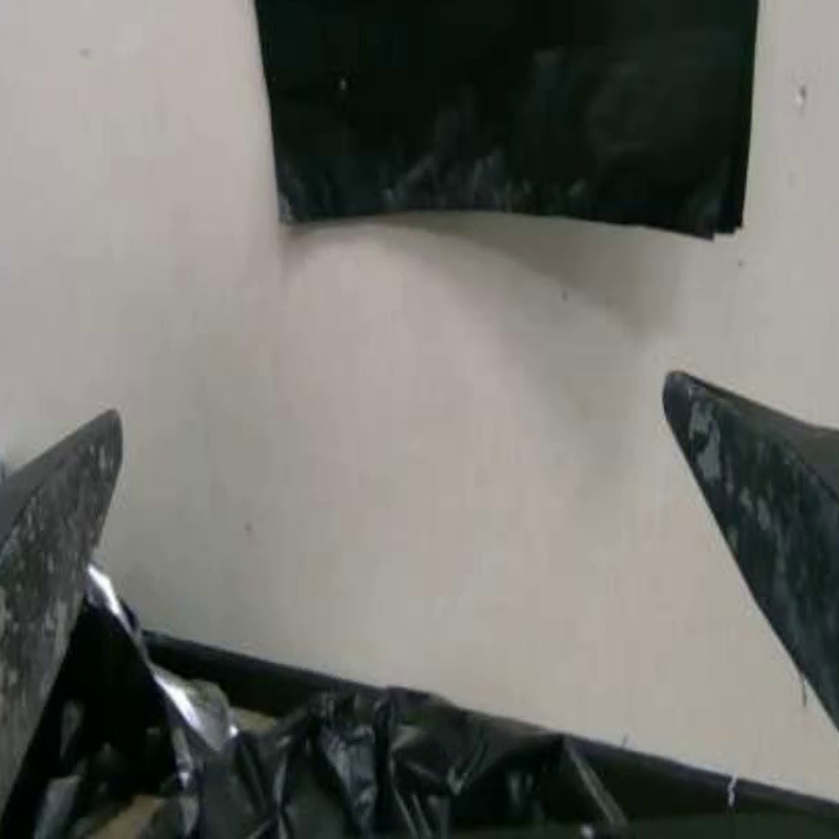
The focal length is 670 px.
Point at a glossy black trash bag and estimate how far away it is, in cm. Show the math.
Location: (514, 30)
Edges: (261, 41), (754, 41)
Apparent size = 754 - 261 = 493 px
True size ~ 29.6 cm
Distance = focal length * true size / apparent size = 670 * 29.6 / 493 = 40.2 cm
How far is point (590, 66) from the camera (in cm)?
36.3
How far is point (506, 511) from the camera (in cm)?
51.8
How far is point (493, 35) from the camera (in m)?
0.391
